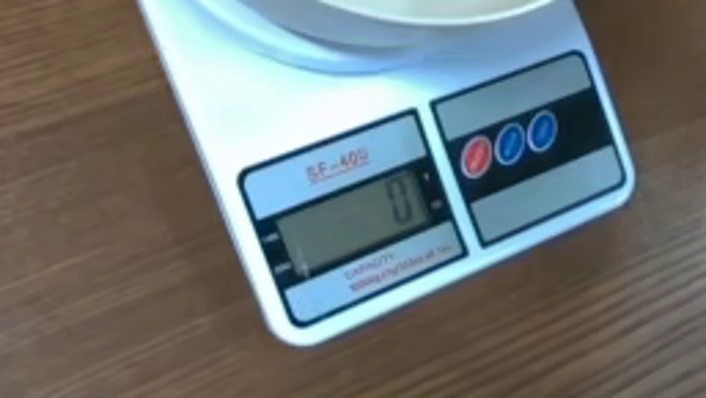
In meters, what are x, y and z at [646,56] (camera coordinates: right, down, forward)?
(0.123, -0.060, 0.365)

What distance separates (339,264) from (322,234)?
0.012m

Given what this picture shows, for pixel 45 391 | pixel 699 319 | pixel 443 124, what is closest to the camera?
pixel 45 391

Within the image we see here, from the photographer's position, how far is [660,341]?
0.342 metres

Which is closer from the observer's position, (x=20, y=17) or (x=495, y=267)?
(x=20, y=17)

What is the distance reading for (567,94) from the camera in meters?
0.329

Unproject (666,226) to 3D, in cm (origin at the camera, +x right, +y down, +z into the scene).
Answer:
(12.7, 1.1, 35.2)

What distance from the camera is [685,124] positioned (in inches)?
14.29

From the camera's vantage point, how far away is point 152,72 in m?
0.313

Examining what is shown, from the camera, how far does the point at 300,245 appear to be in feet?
0.971

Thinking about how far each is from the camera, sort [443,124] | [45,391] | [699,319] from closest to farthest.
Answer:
[45,391], [443,124], [699,319]

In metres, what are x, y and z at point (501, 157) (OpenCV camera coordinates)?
(0.054, -0.015, 0.320)

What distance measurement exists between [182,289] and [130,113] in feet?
0.204

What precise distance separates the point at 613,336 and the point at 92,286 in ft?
0.627

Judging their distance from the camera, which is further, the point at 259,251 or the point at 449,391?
the point at 449,391

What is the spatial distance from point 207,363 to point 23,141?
94 mm

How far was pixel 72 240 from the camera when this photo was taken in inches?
11.66

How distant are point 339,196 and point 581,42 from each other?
112 millimetres

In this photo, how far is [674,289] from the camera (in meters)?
0.348

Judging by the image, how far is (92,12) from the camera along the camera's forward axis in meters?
0.311

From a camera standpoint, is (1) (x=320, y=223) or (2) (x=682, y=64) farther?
(2) (x=682, y=64)

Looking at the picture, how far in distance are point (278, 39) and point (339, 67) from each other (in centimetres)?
2.4

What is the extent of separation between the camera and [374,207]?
0.305 meters
